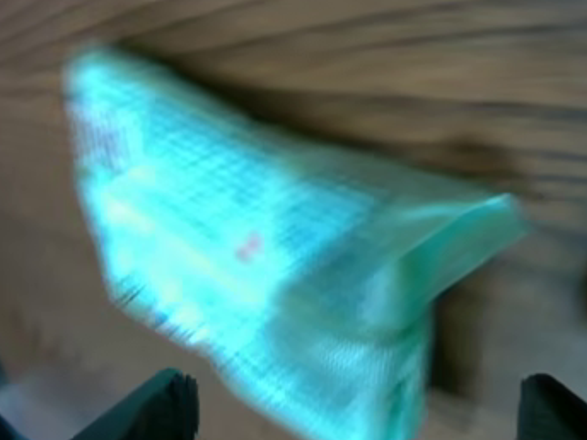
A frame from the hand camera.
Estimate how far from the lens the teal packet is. about 10.8cm
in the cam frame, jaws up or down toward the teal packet up
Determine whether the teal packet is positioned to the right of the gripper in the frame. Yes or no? no
